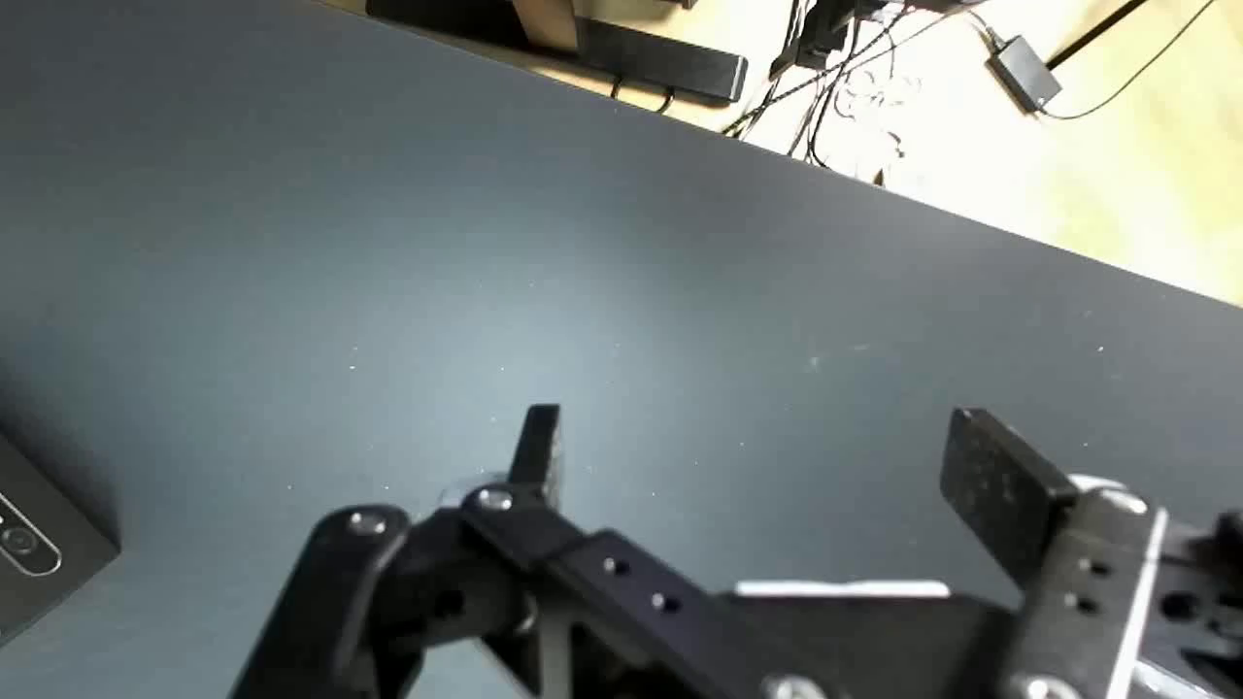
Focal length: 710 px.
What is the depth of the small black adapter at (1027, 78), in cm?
133.0
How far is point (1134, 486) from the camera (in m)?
0.511
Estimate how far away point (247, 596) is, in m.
0.504
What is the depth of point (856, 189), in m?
0.472
